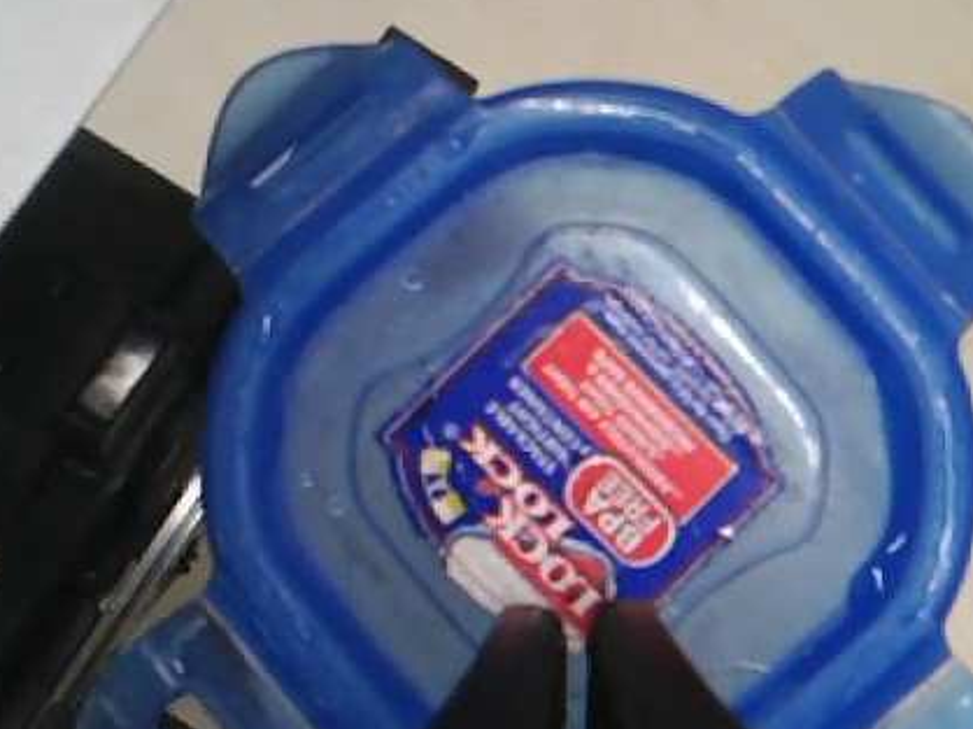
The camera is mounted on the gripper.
Prompt: Looking at the picture, what's the actual width of the small colourful sticker?
Response: 39 mm.

